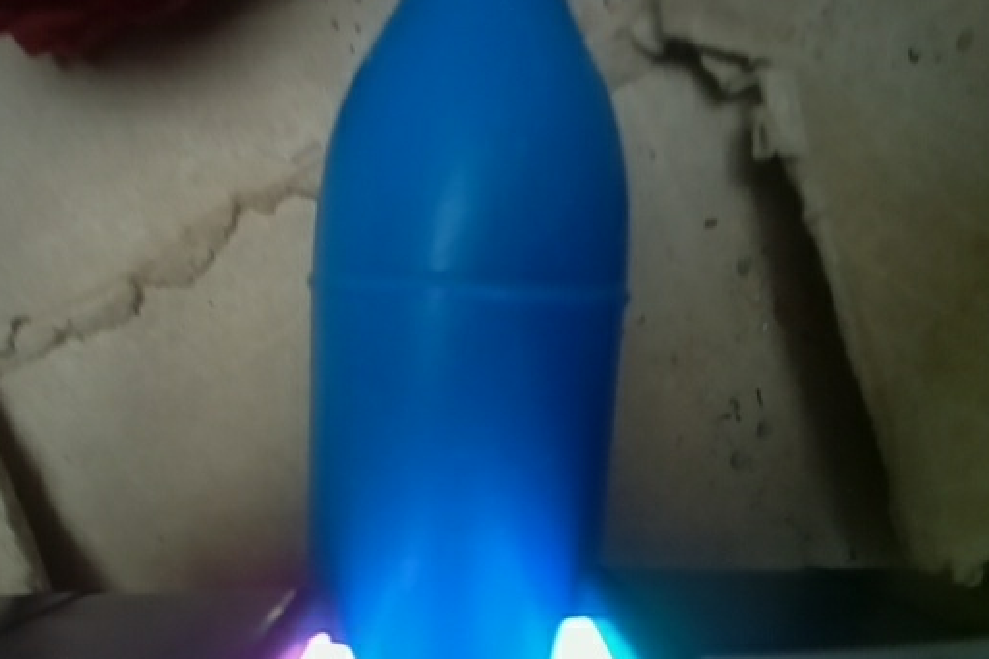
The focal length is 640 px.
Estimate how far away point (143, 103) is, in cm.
8.3
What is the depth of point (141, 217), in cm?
8.5
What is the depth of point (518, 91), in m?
0.060
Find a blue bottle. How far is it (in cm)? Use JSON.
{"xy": [468, 261], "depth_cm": 6.1}
